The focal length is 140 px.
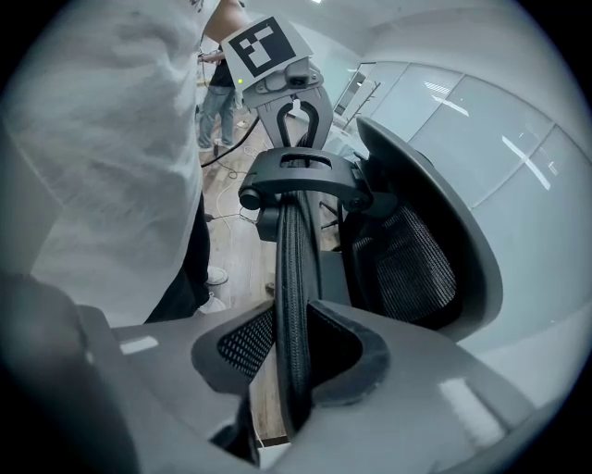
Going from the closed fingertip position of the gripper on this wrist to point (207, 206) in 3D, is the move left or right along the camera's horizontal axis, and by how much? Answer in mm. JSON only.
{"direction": "left", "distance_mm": 711}

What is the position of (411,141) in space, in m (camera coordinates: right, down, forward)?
(1.287, -1.061, 1.116)

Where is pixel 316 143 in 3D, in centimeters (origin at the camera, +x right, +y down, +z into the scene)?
(3.1, -13.7, 18.3)

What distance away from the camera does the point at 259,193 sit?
0.129m

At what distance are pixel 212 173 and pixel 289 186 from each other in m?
1.463

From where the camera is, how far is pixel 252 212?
1.162 meters

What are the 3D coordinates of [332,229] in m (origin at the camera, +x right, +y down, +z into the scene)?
(0.386, -0.073, 1.448)

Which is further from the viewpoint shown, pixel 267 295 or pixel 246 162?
pixel 246 162

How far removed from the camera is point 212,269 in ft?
2.580

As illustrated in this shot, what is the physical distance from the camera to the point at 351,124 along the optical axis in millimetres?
2136

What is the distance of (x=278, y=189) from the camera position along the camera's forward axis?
12.8cm

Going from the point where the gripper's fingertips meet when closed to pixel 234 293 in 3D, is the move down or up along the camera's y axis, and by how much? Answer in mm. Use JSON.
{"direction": "down", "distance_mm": 314}

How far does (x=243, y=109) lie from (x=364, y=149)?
2.821 m

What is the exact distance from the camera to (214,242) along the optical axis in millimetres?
912

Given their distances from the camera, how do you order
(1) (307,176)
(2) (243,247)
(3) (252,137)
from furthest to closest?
1. (3) (252,137)
2. (2) (243,247)
3. (1) (307,176)

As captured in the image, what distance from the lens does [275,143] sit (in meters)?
0.185

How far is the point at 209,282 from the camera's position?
0.763 meters

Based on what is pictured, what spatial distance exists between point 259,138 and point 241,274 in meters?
2.042

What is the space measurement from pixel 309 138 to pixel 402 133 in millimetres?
1951

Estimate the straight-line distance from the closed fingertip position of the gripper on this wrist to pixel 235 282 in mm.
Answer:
872

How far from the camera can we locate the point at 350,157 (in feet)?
3.974

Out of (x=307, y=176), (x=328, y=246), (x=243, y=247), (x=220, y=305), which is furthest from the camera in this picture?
(x=328, y=246)

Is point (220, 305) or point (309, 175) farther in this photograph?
point (220, 305)

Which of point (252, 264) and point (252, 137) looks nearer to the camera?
point (252, 264)

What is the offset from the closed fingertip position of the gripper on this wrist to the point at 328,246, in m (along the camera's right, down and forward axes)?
(0.324, 0.050, 1.217)

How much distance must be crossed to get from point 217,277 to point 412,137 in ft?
7.428

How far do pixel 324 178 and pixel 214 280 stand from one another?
0.899 meters
